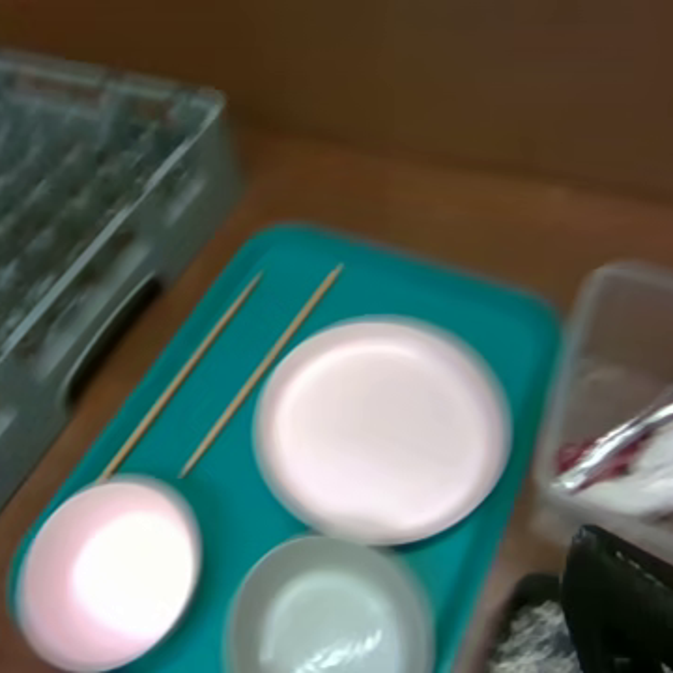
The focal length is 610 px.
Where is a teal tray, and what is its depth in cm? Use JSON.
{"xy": [389, 283], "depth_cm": 56.4}
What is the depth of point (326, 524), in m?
0.428
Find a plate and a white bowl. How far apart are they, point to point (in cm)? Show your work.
Plate: at (380, 419), depth ~ 47.8 cm
White bowl: at (111, 569), depth ~ 42.2 cm
Gap across the image ~ 22.1 cm
Depth gap = 47.8 - 42.2 = 5.6 cm
Distance = sqrt(gap across the image**2 + depth gap**2) = sqrt(22.1**2 + 5.6**2) = 22.8 cm
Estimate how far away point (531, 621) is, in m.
0.377
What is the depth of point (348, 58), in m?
0.606
